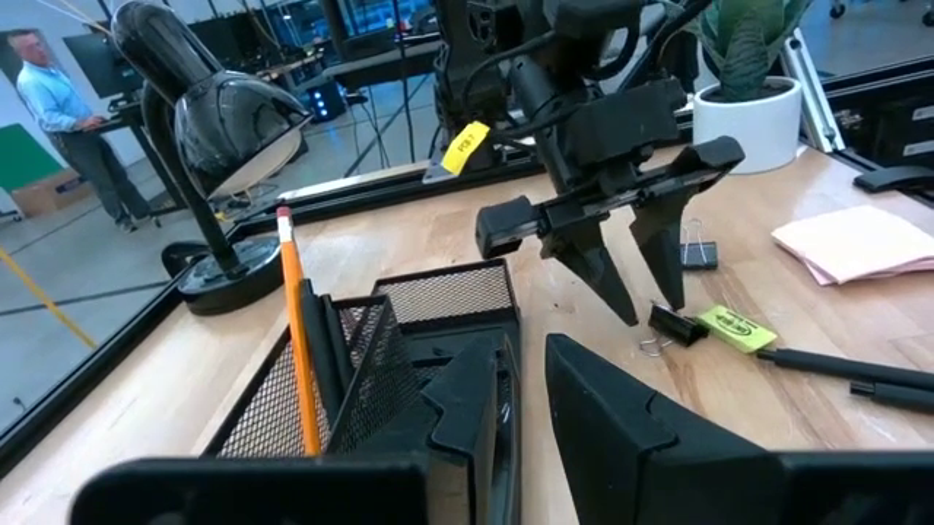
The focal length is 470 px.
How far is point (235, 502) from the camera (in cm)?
3.6
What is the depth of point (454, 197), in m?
0.62
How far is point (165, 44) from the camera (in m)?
0.38
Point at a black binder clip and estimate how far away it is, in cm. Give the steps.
Position in the image: (673, 325)
Edges: (651, 313), (699, 337)
Size in pixels = √((699 - 651)² + (337 - 313)²) = 54 px
Actual size ≈ 3.4 cm
Distance from the camera = focal length × actual size / size in pixels = 470 × 3.4 / 54 = 29.6 cm
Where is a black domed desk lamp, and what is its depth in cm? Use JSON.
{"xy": [225, 121], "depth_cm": 40.3}
